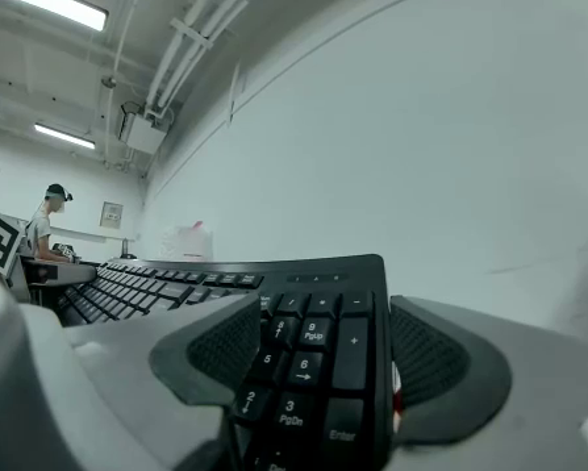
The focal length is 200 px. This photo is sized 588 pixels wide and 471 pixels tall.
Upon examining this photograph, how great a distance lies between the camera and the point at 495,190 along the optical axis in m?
0.313

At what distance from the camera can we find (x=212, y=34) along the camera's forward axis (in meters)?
1.058

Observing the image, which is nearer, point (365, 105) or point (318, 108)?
point (365, 105)

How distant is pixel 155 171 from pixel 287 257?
162.84 inches

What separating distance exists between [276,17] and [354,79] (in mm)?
1507

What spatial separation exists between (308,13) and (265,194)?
1.373m

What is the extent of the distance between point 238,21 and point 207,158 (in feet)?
4.810

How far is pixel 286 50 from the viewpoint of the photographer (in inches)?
39.22

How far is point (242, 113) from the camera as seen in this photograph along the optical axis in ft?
3.843

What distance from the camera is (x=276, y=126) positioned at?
890 millimetres

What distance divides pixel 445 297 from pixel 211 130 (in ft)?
6.248

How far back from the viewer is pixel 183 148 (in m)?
2.183

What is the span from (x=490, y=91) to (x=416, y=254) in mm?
499

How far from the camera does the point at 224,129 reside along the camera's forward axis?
1.346m

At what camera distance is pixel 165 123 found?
8.088ft

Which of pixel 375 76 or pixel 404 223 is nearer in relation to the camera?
pixel 404 223

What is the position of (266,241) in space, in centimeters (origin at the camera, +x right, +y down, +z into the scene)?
(-11.8, 2.6, 86.0)

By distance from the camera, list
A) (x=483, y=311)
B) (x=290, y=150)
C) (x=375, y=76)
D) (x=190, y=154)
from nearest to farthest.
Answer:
(x=483, y=311) < (x=375, y=76) < (x=290, y=150) < (x=190, y=154)

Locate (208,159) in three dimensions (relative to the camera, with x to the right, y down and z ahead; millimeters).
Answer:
(-704, -582, 1484)

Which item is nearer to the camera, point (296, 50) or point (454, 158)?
point (454, 158)

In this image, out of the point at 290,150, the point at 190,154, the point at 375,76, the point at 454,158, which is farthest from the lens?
the point at 190,154

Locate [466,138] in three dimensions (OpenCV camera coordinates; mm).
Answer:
(435, -229, 350)

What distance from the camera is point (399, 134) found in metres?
0.479
